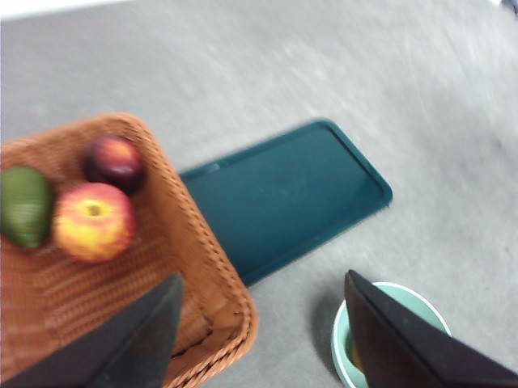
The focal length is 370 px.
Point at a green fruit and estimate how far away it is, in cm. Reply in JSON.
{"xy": [24, 206], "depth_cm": 34.3}
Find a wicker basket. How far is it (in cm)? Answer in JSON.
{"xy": [163, 267], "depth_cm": 38.7}
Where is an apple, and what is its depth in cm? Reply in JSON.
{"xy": [93, 221], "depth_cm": 33.0}
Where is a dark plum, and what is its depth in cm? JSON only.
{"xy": [116, 162], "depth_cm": 37.3}
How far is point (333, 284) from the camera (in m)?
0.42
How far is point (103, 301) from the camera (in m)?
0.36
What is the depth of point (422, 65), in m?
0.68
